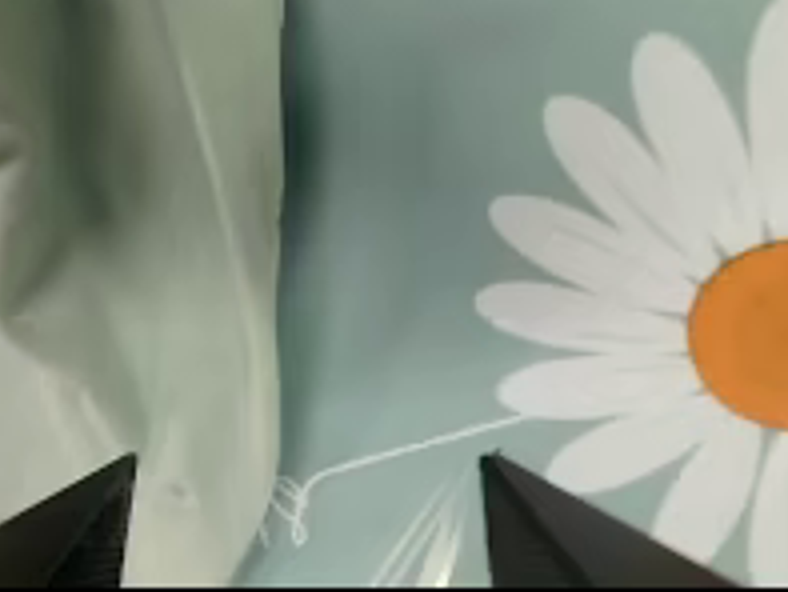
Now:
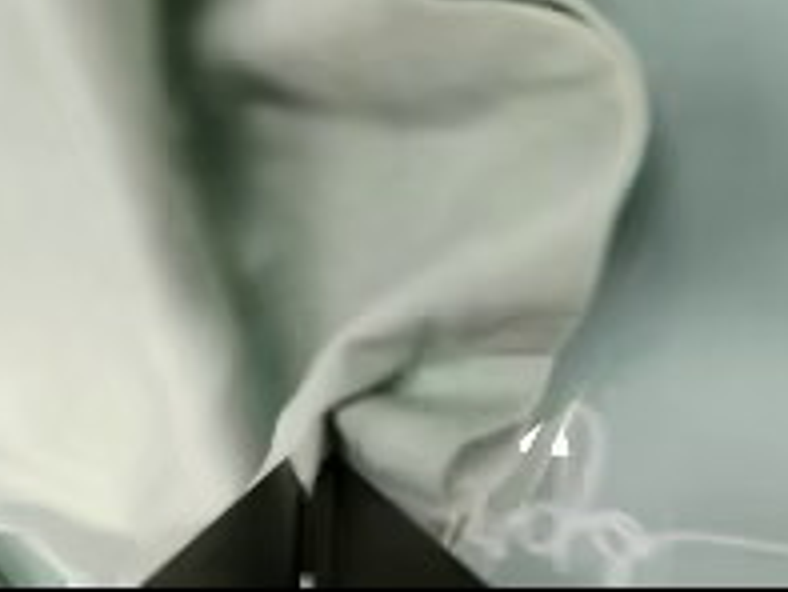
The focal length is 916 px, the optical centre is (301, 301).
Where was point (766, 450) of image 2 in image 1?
[370, 387]
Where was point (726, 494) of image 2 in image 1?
[363, 433]
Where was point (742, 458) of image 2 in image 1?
[360, 399]
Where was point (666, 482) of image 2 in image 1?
[329, 440]
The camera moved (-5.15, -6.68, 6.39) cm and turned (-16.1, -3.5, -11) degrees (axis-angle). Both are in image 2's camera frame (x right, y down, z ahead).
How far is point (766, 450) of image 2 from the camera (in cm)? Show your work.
Match in image 1: (370, 387)
Lens distortion: small
Corrected for the turn = (370, 387) rotated by (16.1, 3.5, 11) degrees = (435, 146)
Disparity in x = 435 - 766 = -331 px
Pixels from centre = 435 - 301 = 134 px
Depth = (focal length * move right - pixels from centre * move ahead) / disparity = (916 * (-5.15) - 134 * 6.39) / (-331) = (-4717.4 - 856.26) / (-331) = -5573.66 / (-331) = 16.8 cm
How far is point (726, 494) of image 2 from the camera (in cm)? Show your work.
Match in image 1: (363, 433)
Lens distortion: small
Corrected for the turn = (363, 433) rotated by (16.1, 3.5, 11) degrees = (418, 190)
Disparity in x = 418 - 726 = -308 px
Pixels from centre = 418 - 301 = 117 px
Depth = (focal length * move right - pixels from centre * move ahead) / disparity = (916 * (-5.15) - 117 * 6.39) / (-308) = (-4717.4 - 747.63) / (-308) = -5465.03 / (-308) = 17.7 cm
